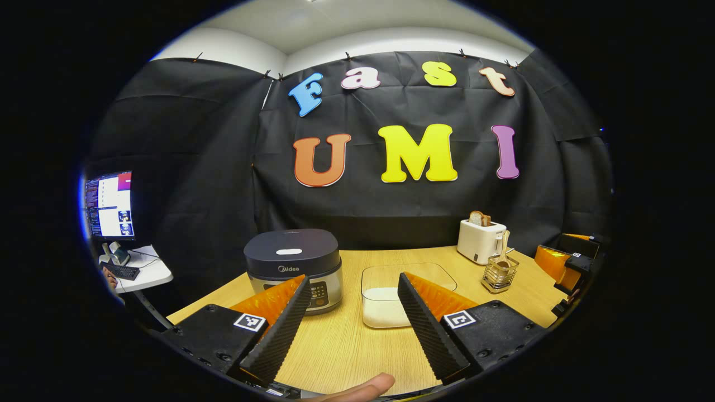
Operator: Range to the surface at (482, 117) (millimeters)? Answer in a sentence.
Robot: In this image, the depth of the surface at (482, 117) is roughly 543 mm.
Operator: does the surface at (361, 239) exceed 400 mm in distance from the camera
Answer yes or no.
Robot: yes
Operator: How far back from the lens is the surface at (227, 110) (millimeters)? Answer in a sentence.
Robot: The distance between the camera and the surface at (227, 110) comes out to 685 mm.
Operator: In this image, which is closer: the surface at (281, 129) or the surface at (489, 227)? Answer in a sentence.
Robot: Comparing the surface at (281, 129) and the surface at (489, 227), the smaller distance from the camera belongs to the surface at (489, 227).
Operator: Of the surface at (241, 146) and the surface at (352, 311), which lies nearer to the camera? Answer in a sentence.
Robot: Measured from the camera, the closer of the surface at (241, 146) and the surface at (352, 311) is the surface at (352, 311).
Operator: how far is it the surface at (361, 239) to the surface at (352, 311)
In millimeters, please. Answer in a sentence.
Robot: The 3D distance between the surface at (361, 239) and the surface at (352, 311) comes to 465 mm.
